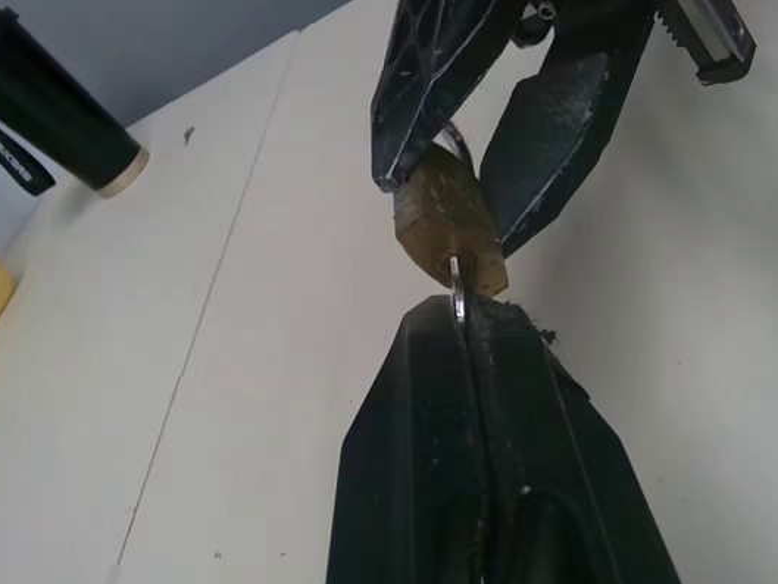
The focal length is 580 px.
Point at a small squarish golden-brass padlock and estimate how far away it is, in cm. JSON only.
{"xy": [444, 221], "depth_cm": 9.9}
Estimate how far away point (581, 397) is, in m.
0.070
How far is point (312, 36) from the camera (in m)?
0.552
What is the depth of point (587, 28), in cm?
12.2
